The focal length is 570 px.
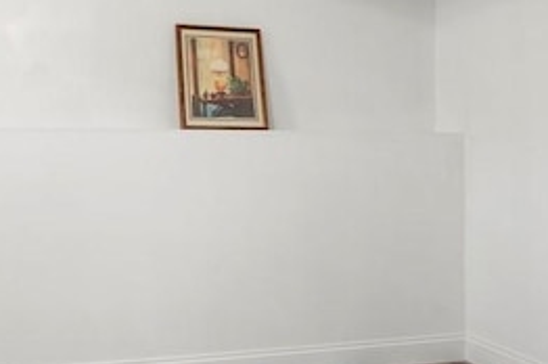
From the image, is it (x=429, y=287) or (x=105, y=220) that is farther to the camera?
(x=429, y=287)

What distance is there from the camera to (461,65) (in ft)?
10.6

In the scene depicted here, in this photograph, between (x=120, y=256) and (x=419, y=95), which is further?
(x=419, y=95)

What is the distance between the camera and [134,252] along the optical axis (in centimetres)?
257

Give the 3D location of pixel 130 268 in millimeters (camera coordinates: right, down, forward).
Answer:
(-670, 396, 2571)

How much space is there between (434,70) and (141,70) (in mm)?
1682

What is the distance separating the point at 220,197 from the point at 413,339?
49.8 inches

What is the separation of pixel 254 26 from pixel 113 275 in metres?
1.47

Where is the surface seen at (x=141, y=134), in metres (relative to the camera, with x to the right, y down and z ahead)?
(-0.63, -0.22, 2.58)

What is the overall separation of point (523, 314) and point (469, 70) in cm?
124

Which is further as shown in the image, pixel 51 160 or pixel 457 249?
pixel 457 249

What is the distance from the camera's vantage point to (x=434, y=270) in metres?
3.17

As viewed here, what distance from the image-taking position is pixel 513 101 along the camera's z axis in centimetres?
291

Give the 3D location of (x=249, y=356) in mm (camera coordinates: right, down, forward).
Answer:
(-136, 830, 2773)

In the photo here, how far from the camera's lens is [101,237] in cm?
252

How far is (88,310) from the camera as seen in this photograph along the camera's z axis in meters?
2.50

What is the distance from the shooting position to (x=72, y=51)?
266 cm

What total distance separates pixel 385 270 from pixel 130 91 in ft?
5.20

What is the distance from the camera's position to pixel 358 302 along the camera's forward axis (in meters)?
3.00

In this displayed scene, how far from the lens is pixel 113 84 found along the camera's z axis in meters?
2.75

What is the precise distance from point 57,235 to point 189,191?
24.9 inches
